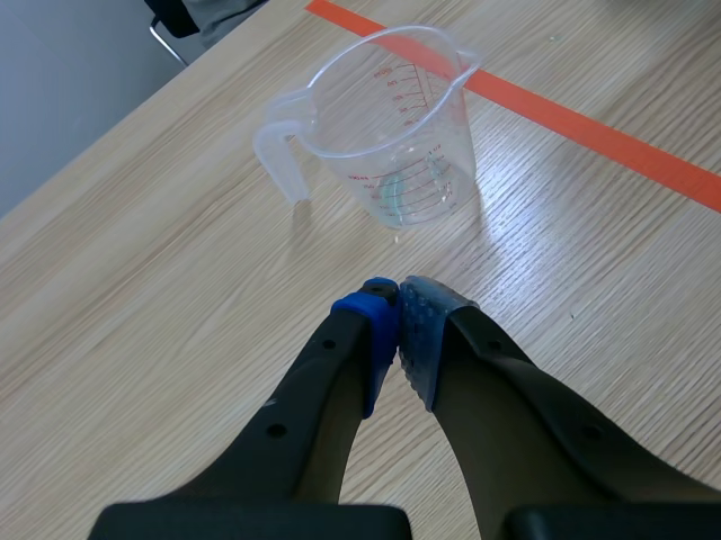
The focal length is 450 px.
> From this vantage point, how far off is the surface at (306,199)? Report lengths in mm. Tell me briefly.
In this image, the depth of the surface at (306,199) is roughly 328mm.
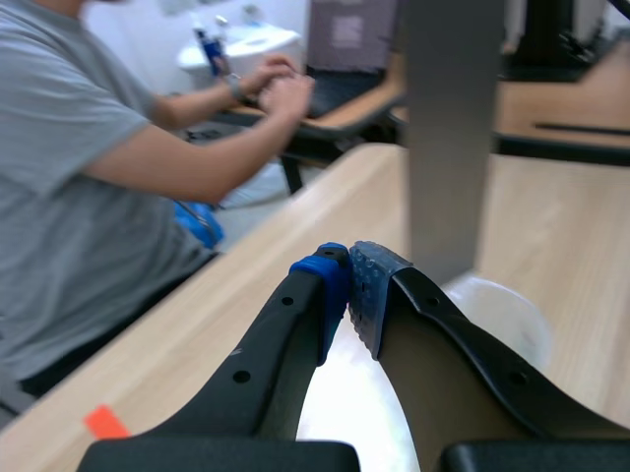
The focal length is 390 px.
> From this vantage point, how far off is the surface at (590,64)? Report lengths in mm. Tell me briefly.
In this image, the depth of the surface at (590,64) is roughly 701mm.
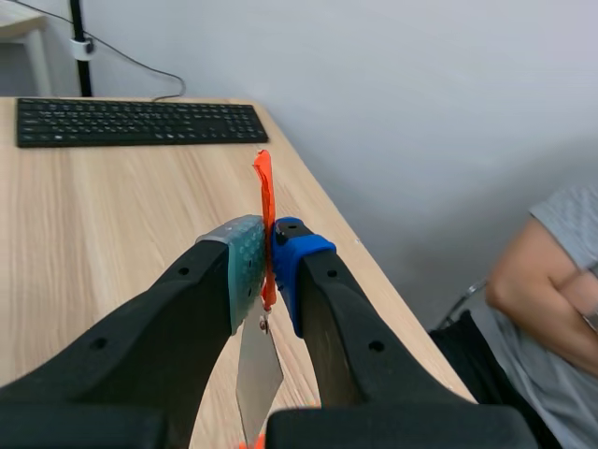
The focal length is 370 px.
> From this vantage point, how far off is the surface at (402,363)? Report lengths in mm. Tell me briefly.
In this image, the depth of the surface at (402,363) is roughly 63mm.
